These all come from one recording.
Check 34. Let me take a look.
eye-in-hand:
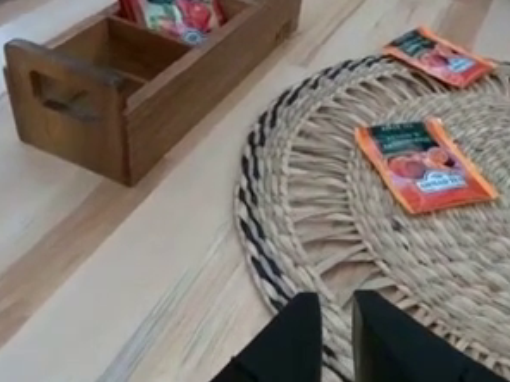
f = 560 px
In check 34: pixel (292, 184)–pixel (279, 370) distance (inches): 10.1
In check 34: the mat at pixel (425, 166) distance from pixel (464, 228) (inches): 2.0
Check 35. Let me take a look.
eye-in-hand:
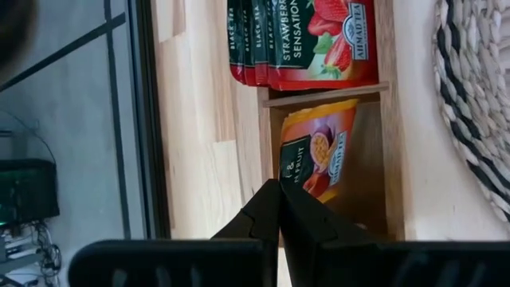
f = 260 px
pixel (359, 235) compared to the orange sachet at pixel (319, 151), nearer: pixel (359, 235)
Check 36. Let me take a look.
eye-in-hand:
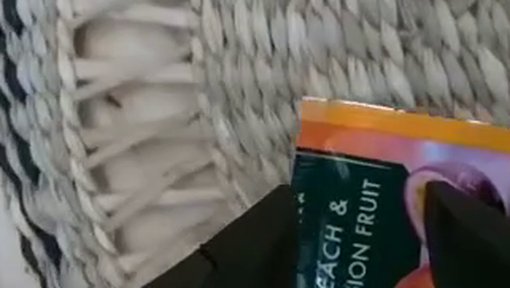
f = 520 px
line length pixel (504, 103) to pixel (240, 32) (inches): 2.4
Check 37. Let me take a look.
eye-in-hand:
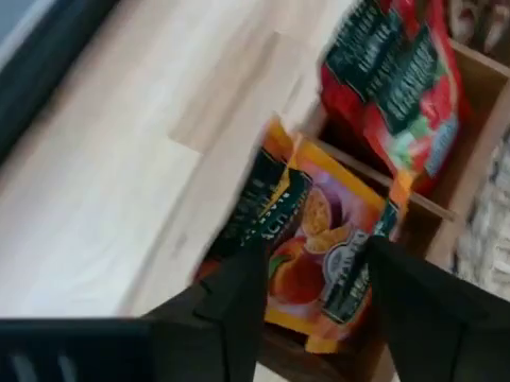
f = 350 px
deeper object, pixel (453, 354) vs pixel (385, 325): pixel (385, 325)
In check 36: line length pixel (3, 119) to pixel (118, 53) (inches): 1.5
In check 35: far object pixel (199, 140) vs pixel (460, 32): pixel (199, 140)
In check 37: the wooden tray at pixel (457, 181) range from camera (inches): 5.6
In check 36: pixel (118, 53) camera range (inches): 5.3
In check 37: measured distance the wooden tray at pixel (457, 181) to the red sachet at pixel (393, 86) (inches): 2.1
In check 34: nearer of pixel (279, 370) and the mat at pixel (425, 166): pixel (279, 370)
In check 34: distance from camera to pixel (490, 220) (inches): 12.4
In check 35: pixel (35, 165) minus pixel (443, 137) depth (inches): 67.5
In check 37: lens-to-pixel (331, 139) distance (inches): 5.8
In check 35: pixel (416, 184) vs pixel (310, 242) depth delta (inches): 3.9
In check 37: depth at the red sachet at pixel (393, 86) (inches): 5.1
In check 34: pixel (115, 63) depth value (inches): 14.8
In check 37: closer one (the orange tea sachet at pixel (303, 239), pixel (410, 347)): pixel (410, 347)
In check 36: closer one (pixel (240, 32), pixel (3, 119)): pixel (240, 32)
